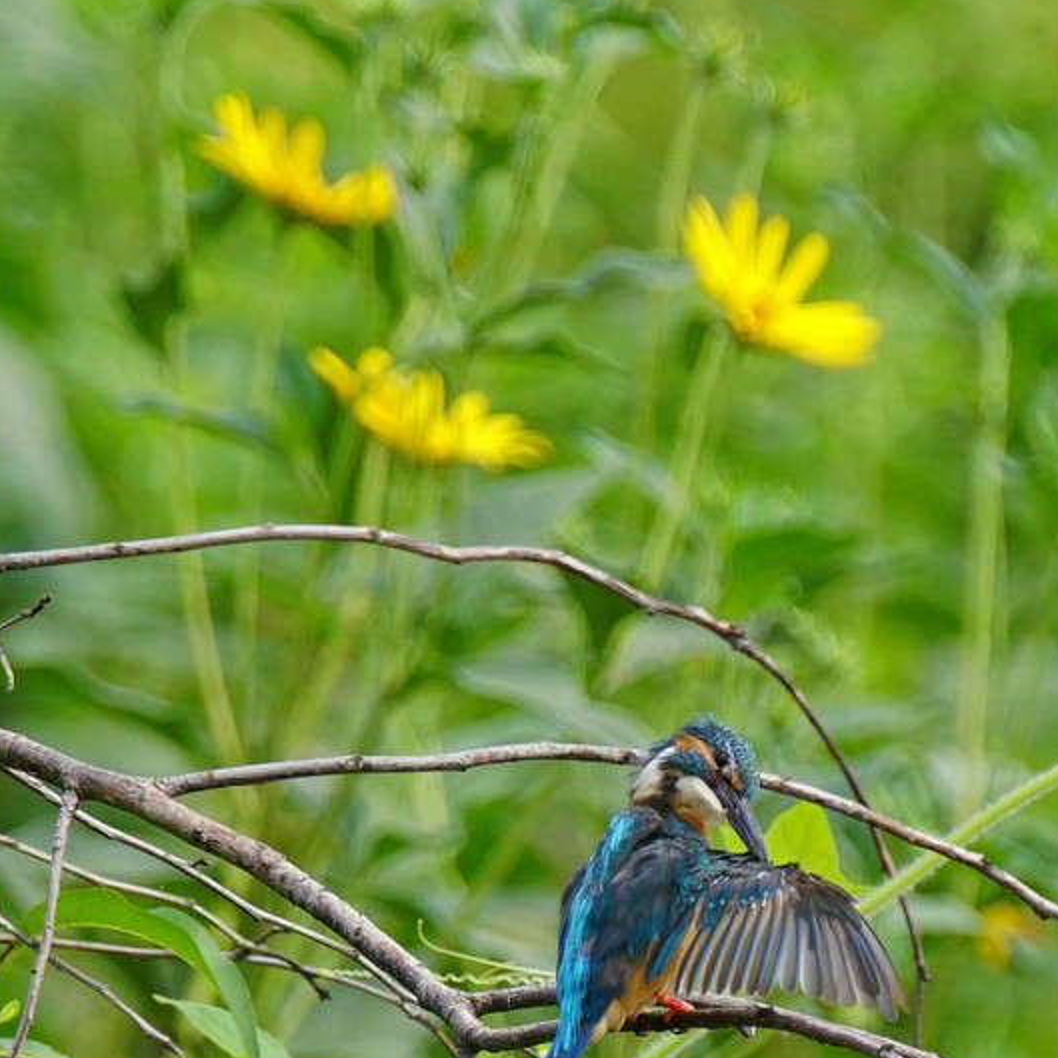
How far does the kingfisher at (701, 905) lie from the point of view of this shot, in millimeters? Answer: 1098 millimeters.
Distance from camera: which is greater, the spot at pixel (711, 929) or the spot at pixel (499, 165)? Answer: The spot at pixel (499, 165).
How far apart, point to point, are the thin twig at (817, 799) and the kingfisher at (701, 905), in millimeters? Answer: 93 millimeters.
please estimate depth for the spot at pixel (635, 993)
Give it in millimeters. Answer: 1089 millimeters.
